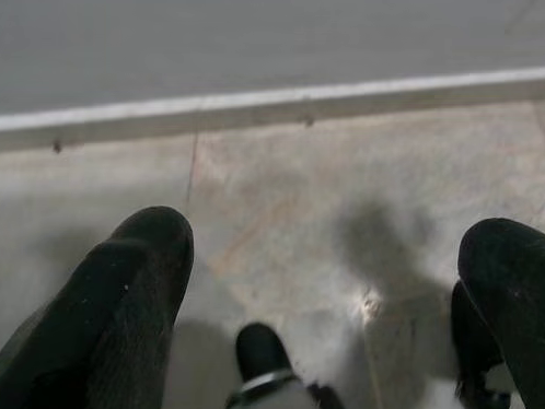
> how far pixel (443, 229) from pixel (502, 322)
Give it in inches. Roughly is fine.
25
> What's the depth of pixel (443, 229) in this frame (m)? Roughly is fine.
0.67
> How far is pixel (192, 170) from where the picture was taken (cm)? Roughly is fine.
68
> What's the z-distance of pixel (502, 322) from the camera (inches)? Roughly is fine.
3
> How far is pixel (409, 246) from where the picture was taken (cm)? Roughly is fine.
67
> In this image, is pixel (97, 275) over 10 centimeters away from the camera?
no
